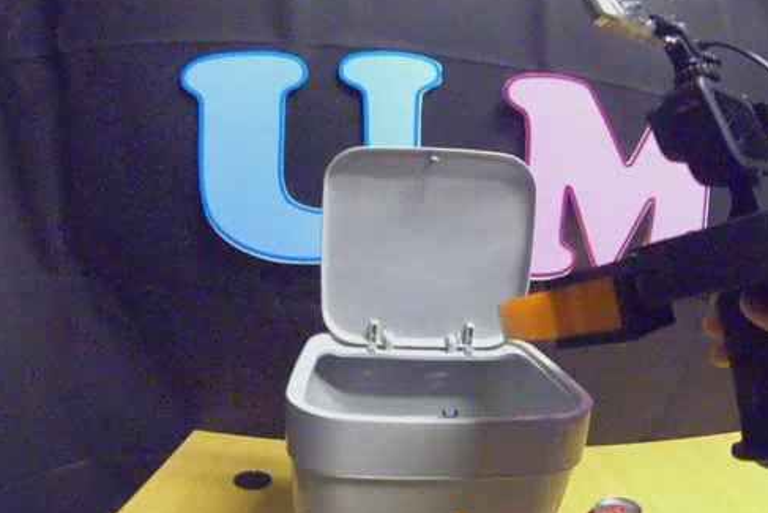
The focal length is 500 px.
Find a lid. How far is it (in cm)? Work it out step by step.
Location: (425, 205)
Edges: (323, 245), (531, 250)
Span in pixels = sqrt((531 - 323)**2 + (250 - 245)**2) = 208 px
Physical span ~ 19.9 cm
Distance = focal length * physical span / span in pixels = 500 * 19.9 / 208 = 47.8 cm
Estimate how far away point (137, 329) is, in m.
0.72
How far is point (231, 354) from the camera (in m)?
0.72
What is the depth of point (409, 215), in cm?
45.0
